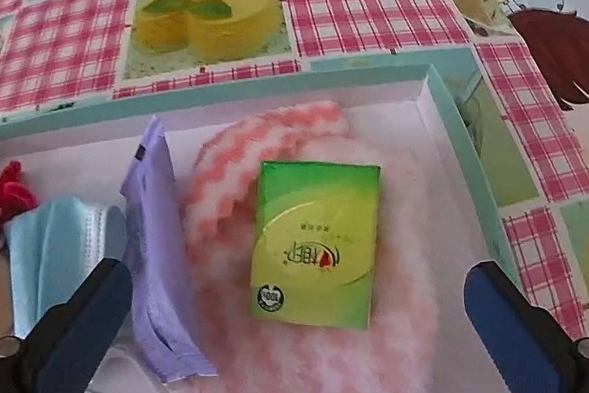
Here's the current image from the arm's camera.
[request] A vertical line sweeps across the photo from right to left. Which does it reach last, the green packet seen at column 318, row 210 or the blue face mask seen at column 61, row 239?
A: the green packet
B: the blue face mask
[reply] B
[request] Which sideways nudge to the blue face mask is the risky one with the green packet seen at column 318, row 210 nearby, left or right from the camera's view?
A: left
B: right
[reply] B
